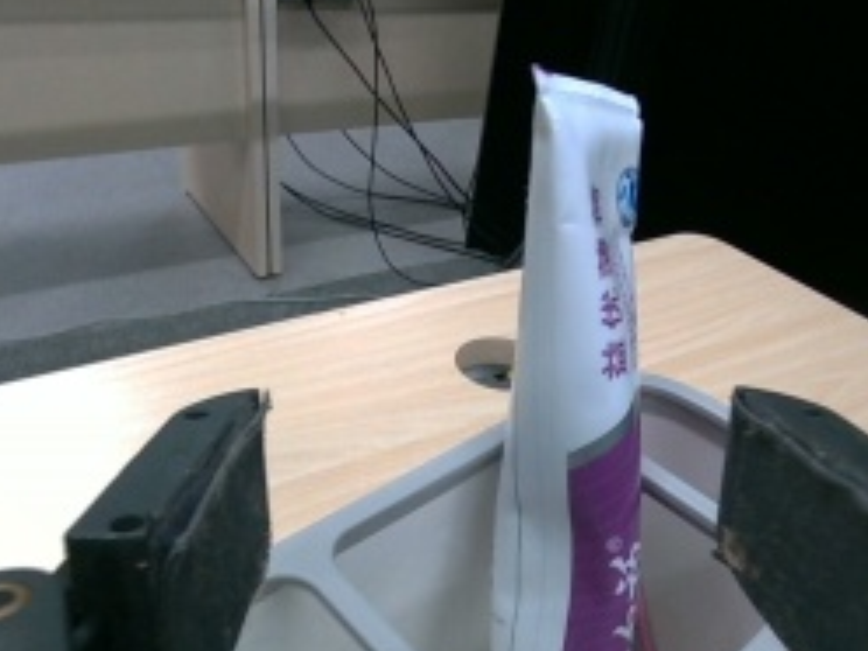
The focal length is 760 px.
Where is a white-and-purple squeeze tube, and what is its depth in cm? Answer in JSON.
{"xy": [579, 439], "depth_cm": 15.4}
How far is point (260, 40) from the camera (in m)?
1.42
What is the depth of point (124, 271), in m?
1.74
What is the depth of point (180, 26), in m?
1.37
